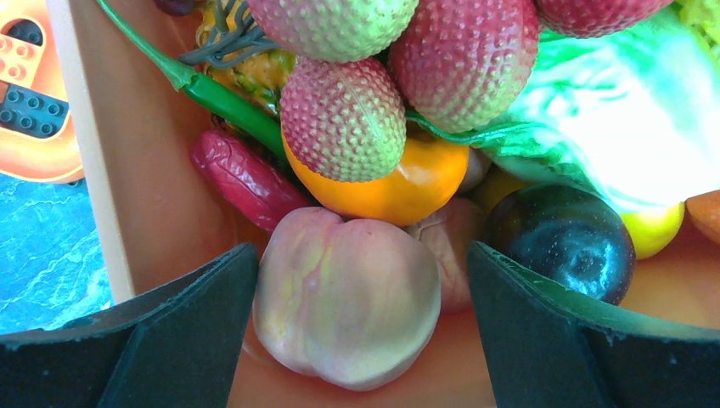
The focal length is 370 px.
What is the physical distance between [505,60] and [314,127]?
4.9 centimetres

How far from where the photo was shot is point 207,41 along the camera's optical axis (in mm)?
180

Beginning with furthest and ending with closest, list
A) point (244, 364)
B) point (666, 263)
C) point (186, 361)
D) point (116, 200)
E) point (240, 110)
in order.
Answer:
point (666, 263), point (240, 110), point (244, 364), point (116, 200), point (186, 361)

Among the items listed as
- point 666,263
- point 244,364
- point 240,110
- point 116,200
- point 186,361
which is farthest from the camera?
point 666,263

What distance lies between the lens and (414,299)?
0.427 feet

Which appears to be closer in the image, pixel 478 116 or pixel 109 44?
pixel 478 116

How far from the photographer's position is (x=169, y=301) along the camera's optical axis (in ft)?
0.29

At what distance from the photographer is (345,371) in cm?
12.4

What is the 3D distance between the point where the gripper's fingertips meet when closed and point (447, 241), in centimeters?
5.9

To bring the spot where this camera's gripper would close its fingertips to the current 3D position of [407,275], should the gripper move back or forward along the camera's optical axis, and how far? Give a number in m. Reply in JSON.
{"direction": "back", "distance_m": 0.018}

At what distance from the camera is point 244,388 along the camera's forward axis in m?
0.14

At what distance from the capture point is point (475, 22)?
82mm

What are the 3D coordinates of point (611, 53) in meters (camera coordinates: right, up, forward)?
(0.085, 0.052, 0.125)

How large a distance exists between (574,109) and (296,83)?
102 millimetres

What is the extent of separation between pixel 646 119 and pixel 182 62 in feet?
0.64

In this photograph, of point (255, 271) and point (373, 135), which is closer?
point (373, 135)

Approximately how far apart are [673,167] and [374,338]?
0.13m

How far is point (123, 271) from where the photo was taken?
0.12m

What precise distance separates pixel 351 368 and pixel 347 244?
0.04 m

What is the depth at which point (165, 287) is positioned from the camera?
0.317 ft

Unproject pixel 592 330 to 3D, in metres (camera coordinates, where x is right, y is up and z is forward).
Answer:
(0.042, -0.023, 0.067)

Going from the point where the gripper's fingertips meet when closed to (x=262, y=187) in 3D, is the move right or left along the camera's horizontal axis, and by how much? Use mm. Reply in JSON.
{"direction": "left", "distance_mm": 50}

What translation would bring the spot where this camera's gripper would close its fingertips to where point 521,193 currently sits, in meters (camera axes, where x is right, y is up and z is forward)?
(0.072, 0.024, 0.014)

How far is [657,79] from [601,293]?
8.2 centimetres

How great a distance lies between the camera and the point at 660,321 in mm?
70

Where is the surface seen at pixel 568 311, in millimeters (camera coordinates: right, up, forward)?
(44, -23, 79)

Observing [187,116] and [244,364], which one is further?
[187,116]
